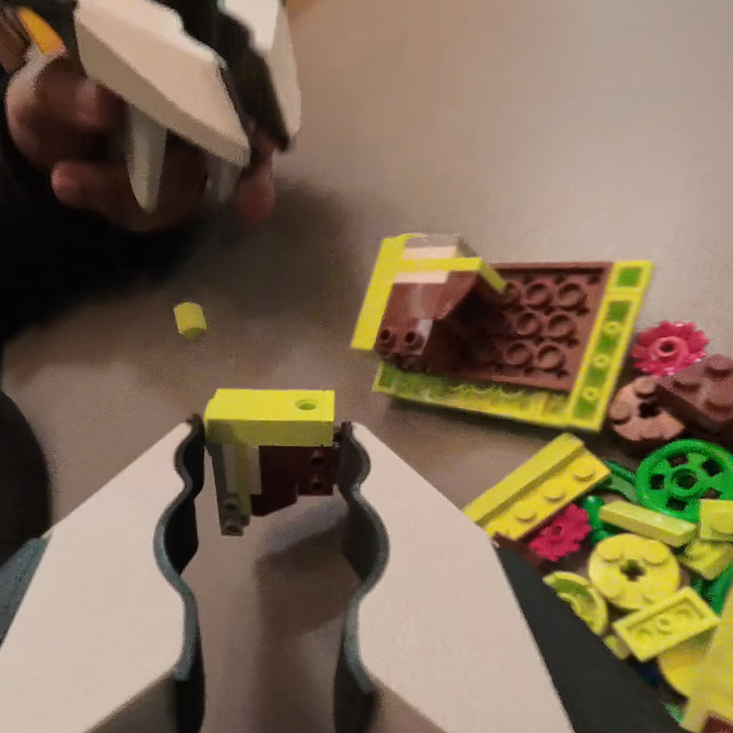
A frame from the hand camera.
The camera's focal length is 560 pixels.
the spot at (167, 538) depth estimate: 9 centimetres
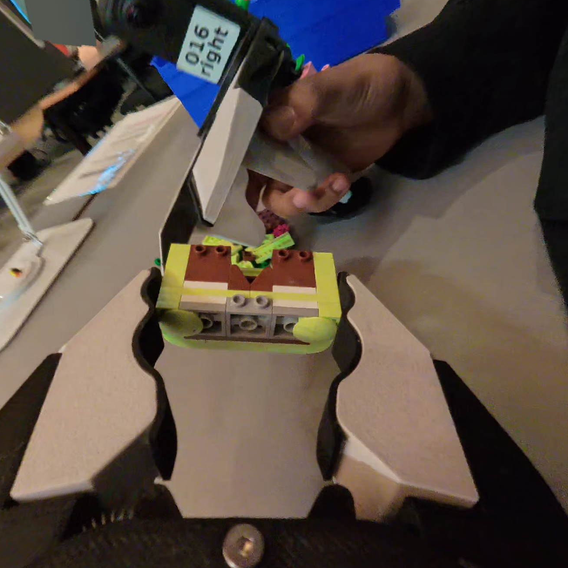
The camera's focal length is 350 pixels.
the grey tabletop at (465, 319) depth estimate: 19 centimetres
